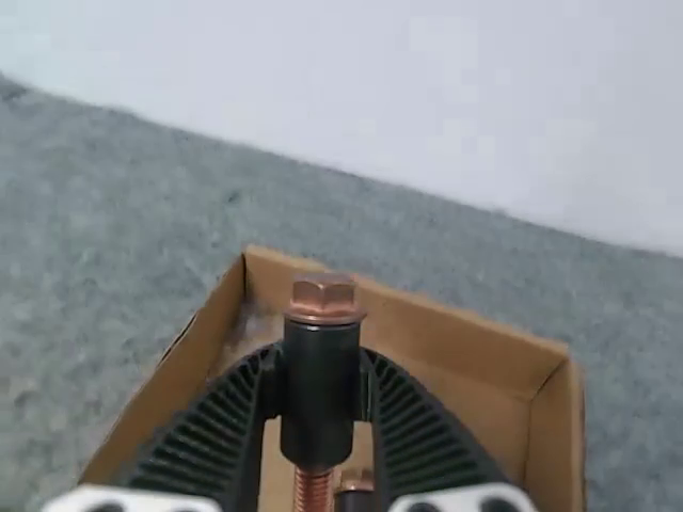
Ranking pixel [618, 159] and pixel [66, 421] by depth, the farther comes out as pixel [618, 159].
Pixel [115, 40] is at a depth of 0.34 m.
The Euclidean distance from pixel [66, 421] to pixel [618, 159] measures 0.33 m.
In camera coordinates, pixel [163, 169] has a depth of 0.34 m.
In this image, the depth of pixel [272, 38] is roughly 0.31 m.
